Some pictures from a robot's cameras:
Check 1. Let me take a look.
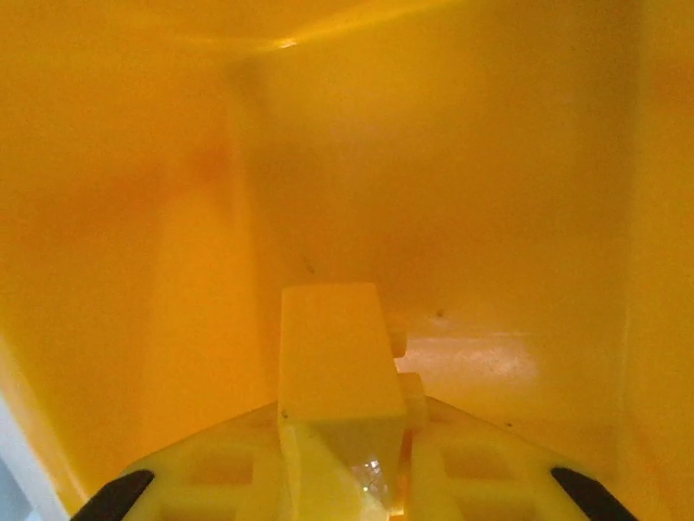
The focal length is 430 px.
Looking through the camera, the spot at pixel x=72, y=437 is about 6.9 cm away.
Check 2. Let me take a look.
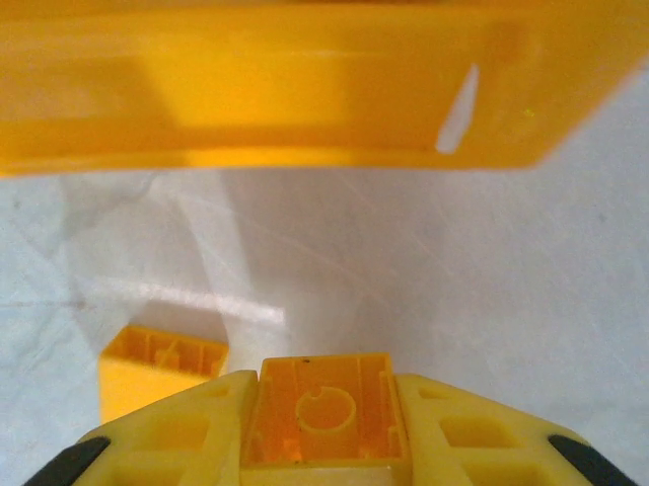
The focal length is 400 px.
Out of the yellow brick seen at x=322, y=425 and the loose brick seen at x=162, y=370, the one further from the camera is the loose brick.
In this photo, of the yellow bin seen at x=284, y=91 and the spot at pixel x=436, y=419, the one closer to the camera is the spot at pixel x=436, y=419.
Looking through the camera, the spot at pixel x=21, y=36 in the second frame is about 8.5 cm away.
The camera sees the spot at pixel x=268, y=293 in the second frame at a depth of 11.0 cm.
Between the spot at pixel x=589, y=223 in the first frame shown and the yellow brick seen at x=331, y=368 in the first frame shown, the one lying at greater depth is the spot at pixel x=589, y=223 in the first frame shown.
